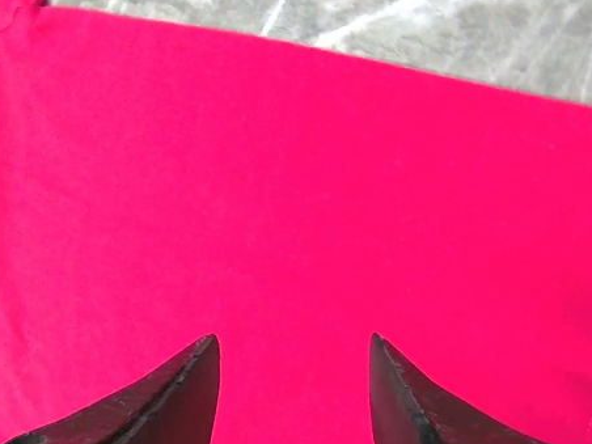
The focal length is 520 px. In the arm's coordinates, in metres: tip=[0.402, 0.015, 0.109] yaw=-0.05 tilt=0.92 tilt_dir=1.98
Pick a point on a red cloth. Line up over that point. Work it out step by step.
Red cloth: at (111, 189)
Going straight down, the gripper lands at: (406, 313)
Error right in the image ≈ -0.191 m
Error up in the image ≈ 0.065 m
Image right, in the arm's axes = (cos(yaw), sin(yaw)) = (cos(-0.05), sin(-0.05)) = (0.999, -0.050)
Image up, in the arm's axes = (-sin(yaw), cos(yaw)) = (0.050, 0.999)
Move = error right × image right + error up × image up = -0.191 × (0.999, -0.050) + 0.065 × (0.050, 0.999) = (-0.188, 0.074) m
New position = tip + move = (0.402, 0.015) + (-0.188, 0.074) = (0.214, 0.089) m
Length of the move = √((-0.188)² + 0.074²) = 0.202 m
Lined up to begin with (within 0.02 m)? 0.202 ≥ 0.02, so no
